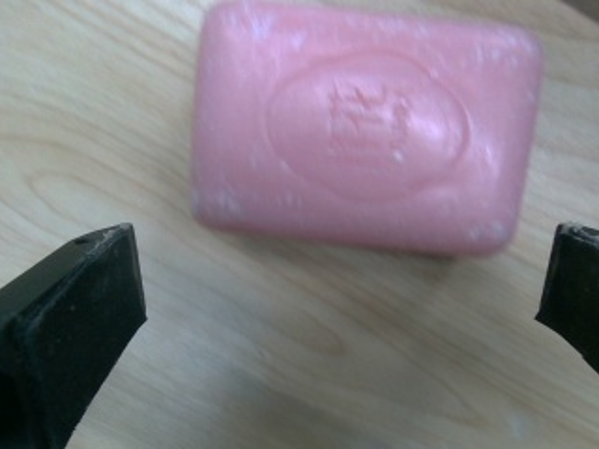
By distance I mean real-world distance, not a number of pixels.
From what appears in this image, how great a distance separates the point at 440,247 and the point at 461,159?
20 millimetres

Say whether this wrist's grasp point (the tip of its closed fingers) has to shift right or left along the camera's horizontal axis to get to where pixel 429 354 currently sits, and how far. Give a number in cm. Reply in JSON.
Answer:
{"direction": "right", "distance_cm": 2.3}

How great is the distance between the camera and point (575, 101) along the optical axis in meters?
0.112

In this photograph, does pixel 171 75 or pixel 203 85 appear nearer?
pixel 203 85

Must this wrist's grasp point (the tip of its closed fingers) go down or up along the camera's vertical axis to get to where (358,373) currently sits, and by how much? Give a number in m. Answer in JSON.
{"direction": "down", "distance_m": 0.037}

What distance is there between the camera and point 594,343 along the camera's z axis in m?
0.073

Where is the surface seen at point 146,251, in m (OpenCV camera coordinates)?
(-0.043, 0.008, 0.118)

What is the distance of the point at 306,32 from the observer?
0.274ft

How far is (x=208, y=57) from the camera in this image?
8.7 centimetres

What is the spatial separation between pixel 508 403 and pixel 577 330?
0.050 m

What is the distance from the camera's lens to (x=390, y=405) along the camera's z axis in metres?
0.120

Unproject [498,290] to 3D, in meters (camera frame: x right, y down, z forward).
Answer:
(0.057, 0.019, 0.113)

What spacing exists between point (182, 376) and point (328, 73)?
0.313 feet

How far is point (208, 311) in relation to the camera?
0.391 feet

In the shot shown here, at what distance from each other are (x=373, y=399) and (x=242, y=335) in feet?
0.142

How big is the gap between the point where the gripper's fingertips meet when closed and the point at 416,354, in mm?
37

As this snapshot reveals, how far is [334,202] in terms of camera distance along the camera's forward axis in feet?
0.286

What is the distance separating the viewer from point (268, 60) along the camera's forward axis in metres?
0.085

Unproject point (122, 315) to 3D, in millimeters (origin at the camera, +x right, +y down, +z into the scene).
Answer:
(-30, 16, 71)

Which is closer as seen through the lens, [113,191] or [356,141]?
[356,141]

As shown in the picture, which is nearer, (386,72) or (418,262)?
(386,72)

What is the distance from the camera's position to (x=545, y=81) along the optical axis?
112 millimetres

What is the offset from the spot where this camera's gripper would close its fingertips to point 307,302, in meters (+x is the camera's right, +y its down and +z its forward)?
(-0.012, 0.016, 0.004)

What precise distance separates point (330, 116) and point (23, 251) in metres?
0.098

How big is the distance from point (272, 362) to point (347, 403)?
1.02 inches
